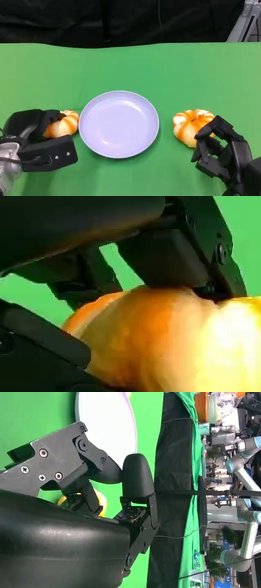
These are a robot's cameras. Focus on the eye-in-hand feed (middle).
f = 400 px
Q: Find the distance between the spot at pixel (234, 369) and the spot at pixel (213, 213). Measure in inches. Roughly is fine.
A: Roughly 2 in.
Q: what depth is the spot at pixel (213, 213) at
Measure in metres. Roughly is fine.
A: Roughly 0.12 m.
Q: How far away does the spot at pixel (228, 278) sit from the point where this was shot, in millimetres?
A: Roughly 129 mm.
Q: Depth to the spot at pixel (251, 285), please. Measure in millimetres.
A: Roughly 242 mm.
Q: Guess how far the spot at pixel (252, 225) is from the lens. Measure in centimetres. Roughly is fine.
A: Roughly 34 cm.
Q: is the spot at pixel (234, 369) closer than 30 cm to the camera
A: Yes.
